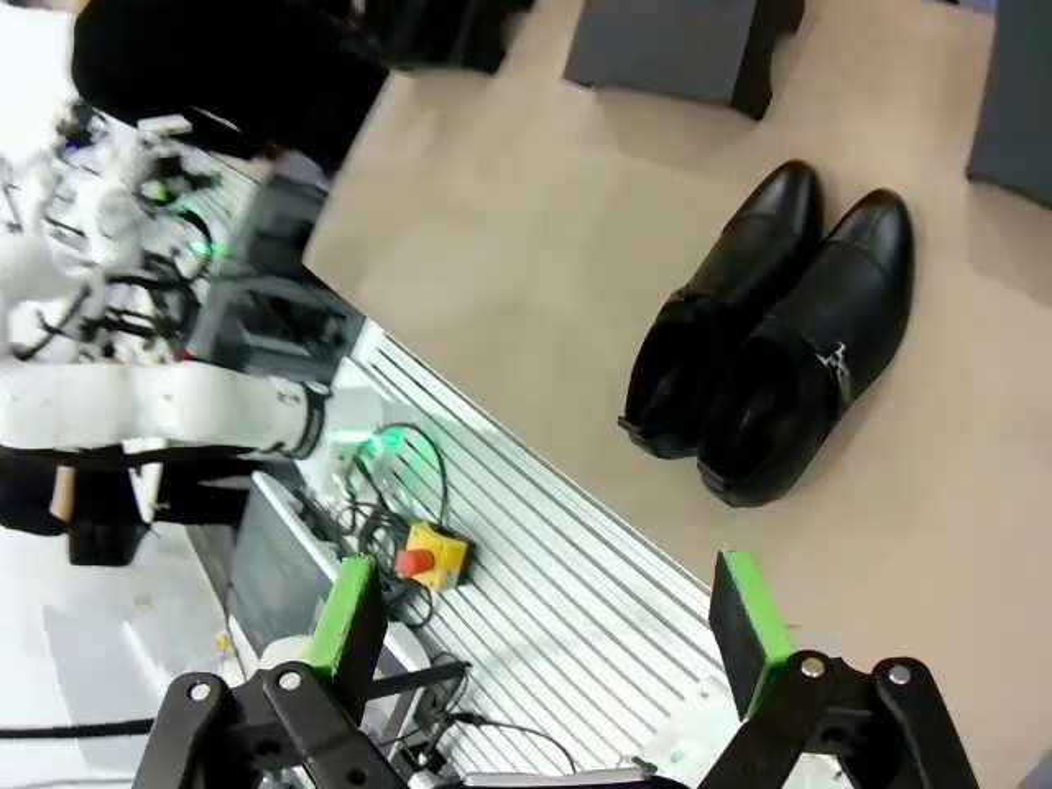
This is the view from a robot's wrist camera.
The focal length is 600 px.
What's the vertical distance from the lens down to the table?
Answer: The camera is 18.7 inches above the table.
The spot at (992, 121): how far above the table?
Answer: Measured up from the table, the spot at (992, 121) is at 2.8 inches.
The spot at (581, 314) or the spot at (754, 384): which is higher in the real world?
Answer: Of the spot at (581, 314) and the spot at (754, 384), the spot at (754, 384) is higher.
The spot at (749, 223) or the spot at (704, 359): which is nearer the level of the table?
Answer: Of the spot at (749, 223) and the spot at (704, 359), the spot at (749, 223) is lower.
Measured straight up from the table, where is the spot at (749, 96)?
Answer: The spot at (749, 96) is 1.3 inches above the table.
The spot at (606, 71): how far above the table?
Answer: Relative to the table, the height of the spot at (606, 71) is 2.5 inches.
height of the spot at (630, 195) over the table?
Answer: Measured up from the table, the spot at (630, 195) is at 0.0 inches.
